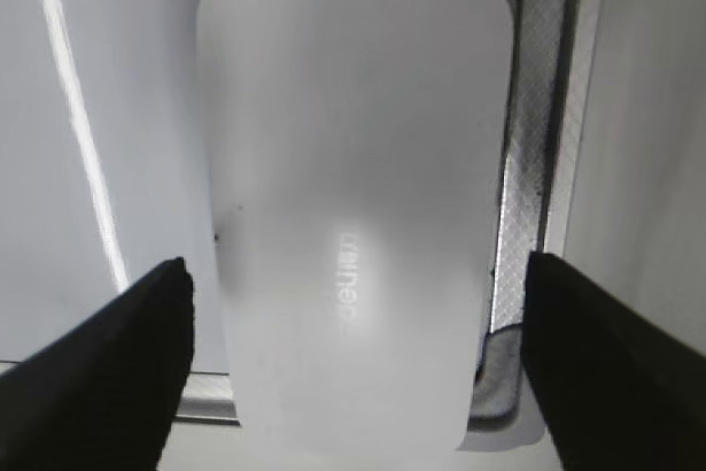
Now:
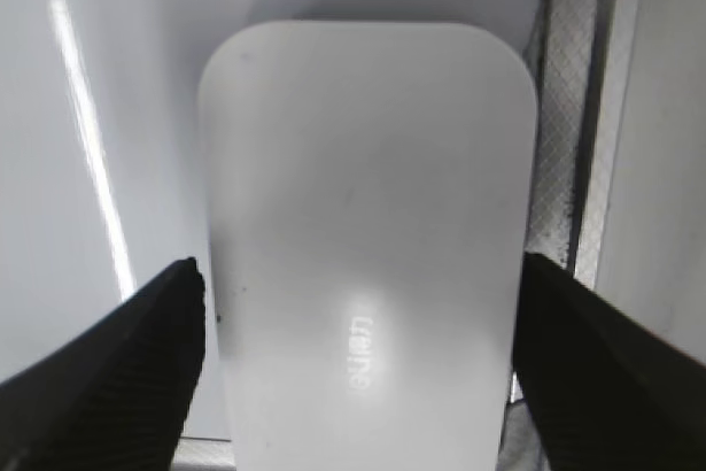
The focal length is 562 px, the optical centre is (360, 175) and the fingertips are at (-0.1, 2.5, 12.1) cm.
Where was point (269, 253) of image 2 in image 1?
[264, 176]
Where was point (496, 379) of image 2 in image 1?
[473, 313]
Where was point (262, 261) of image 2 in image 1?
[257, 183]
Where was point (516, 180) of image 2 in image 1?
[493, 103]
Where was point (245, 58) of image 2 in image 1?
out of view
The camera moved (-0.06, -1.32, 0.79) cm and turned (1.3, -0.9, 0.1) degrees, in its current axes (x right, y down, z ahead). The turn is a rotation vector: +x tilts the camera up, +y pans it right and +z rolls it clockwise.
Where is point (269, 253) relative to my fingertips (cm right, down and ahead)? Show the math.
In image 1: (264, 176)
Lens distortion: small
With the camera's turn undone = (264, 176) rotated by (-1.3, 0.9, -0.1) degrees = (273, 189)
Shift in y = 189 - 253 = -64 px
Pixels from centre = 189 - 175 = 14 px
Depth = (focal length * move down - pixels from centre * move ahead) / shift = (562 * (-1.32) - 14 * 0.79) / (-64) = (-741.84 - 11.06) / (-64) = -752.9 / (-64) = 11.8 cm
Right of the camera = (x - centre x) * depth / focal length = (269 - 360) * 11.8 / 562 = -1.9 cm
Down from the camera = (y - centre y) * depth / focal length = (253 - 175) * 11.8 / 562 = 1.6 cm
From the fingertips = (right, down, depth) - fingertips = (-1.9, 1.6, 11.8) - (-0.1, 2.5, 12.1) = (-1.8, -0.9, -0.3) cm
Is that point where the fingertips would close? yes
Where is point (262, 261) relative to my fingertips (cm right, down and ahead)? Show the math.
In image 1: (257, 183)
Lens distortion: small
With the camera's turn undone = (257, 183) rotated by (-1.3, 0.9, -0.1) degrees = (266, 196)
Shift in y = 196 - 261 = -65 px
Pixels from centre = 196 - 175 = 21 px
Depth = (focal length * move down - pixels from centre * move ahead) / shift = (562 * (-1.32) - 21 * 0.79) / (-65) = (-741.84 - 16.59) / (-65) = -758.43 / (-65) = 11.7 cm
Right of the camera = (x - centre x) * depth / focal length = (262 - 360) * 11.7 / 562 = -2.0 cm
Down from the camera = (y - centre y) * depth / focal length = (261 - 175) * 11.7 / 562 = 1.8 cm
From the fingertips = (right, down, depth) - fingertips = (-2.0, 1.8, 11.7) - (-0.1, 2.5, 12.1) = (-1.9, -0.7, -0.4) cm
Is that point where the fingertips would close? yes
